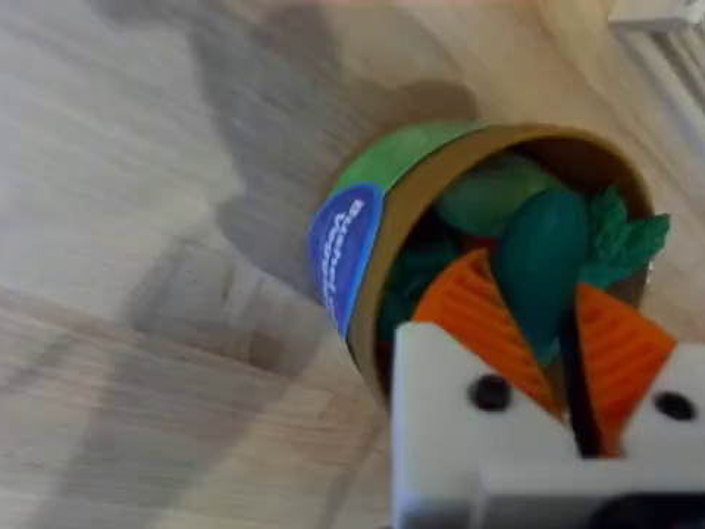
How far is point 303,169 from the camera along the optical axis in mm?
252

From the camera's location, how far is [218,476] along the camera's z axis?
29.5 cm

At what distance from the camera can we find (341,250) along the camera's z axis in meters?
0.20

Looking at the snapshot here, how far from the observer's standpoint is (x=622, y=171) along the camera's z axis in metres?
0.20

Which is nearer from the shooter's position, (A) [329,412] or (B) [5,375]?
(B) [5,375]

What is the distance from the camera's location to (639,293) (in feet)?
0.75

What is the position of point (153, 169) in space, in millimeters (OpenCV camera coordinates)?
(-81, -39, 227)

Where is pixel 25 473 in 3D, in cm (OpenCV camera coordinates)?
(-14.7, 9.4, 25.2)

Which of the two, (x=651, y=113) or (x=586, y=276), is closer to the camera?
(x=586, y=276)

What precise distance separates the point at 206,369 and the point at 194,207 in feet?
0.27

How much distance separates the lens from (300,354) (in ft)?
0.94

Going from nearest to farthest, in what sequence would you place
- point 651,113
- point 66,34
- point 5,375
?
point 66,34
point 5,375
point 651,113

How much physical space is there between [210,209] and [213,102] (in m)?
0.05

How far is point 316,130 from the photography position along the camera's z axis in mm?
248

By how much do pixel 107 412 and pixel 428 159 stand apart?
0.622 ft

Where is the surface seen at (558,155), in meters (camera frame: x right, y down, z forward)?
(0.083, -0.044, 0.210)

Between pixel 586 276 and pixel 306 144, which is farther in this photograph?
pixel 306 144

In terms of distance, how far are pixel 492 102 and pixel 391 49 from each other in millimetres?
66

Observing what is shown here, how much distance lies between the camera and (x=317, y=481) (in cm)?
32.5

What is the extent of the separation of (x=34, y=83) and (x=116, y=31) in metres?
0.03

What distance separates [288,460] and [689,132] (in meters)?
0.34

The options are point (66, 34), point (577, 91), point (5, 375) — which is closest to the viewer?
point (66, 34)

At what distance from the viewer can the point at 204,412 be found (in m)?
0.28
